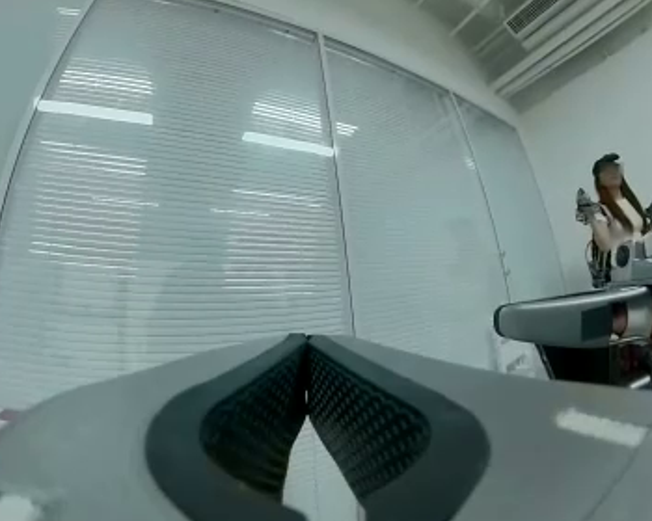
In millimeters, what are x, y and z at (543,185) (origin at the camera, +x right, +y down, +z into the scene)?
(2044, -606, 2237)

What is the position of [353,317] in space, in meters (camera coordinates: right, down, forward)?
(0.095, 0.200, 0.998)

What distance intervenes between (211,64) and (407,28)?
173.2cm

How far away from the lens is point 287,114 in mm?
1013

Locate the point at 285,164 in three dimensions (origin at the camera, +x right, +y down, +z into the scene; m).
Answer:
(-0.145, -0.348, 0.971)

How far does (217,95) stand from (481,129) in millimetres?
1937

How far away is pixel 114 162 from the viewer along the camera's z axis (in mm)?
671

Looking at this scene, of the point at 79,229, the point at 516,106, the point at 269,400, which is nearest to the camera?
the point at 269,400

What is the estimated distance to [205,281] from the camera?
0.78 meters

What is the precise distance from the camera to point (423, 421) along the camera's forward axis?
62 mm

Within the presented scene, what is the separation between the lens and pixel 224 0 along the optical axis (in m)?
0.91

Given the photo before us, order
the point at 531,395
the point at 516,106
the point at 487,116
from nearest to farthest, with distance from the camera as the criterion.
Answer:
the point at 531,395 < the point at 487,116 < the point at 516,106

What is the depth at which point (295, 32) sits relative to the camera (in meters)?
1.13

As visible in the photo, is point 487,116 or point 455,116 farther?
point 487,116

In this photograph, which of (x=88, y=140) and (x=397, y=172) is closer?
(x=88, y=140)

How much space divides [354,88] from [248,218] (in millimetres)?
919

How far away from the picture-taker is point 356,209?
1.09 metres

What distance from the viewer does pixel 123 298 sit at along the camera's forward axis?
0.66 meters

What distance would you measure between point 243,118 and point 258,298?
25.64 inches

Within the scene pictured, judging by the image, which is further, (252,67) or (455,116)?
(455,116)

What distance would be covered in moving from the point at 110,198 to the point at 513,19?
3.06 m

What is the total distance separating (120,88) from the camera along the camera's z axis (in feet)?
2.25

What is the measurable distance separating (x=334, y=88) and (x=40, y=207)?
1.26m
